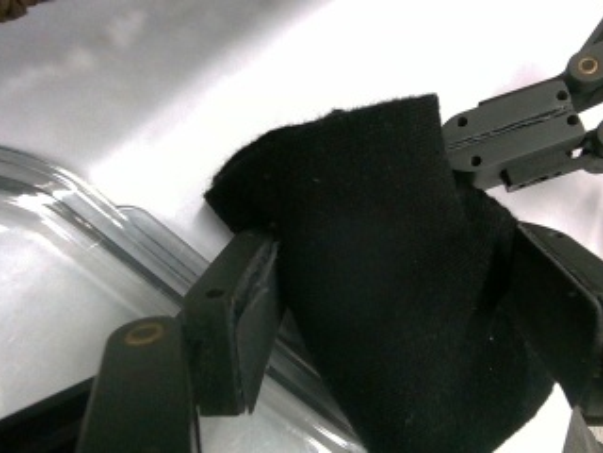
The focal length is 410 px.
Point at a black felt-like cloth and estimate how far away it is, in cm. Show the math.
Pixel: (394, 236)
Edge pixels: (304, 340), (505, 210)
Apparent size = sqrt((505 - 304)**2 + (340 - 210)**2) = 239 px
True size ~ 5.8 cm
Distance = focal length * true size / apparent size = 410 * 5.8 / 239 = 9.9 cm
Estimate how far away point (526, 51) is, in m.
0.214
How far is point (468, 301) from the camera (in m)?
0.089
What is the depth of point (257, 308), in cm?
7.2
